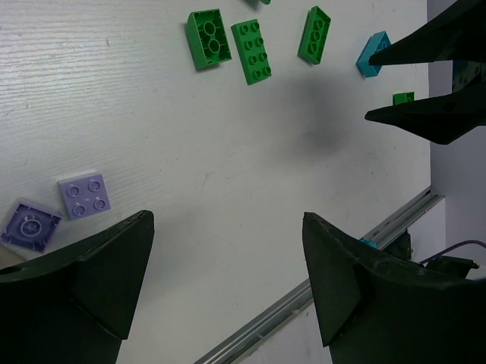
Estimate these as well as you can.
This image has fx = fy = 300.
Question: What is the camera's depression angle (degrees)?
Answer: 52

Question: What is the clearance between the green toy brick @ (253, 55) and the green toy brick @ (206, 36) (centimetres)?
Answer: 2.4

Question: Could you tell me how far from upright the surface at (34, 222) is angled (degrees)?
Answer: 88

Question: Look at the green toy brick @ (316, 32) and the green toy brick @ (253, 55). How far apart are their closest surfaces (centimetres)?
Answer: 5.7

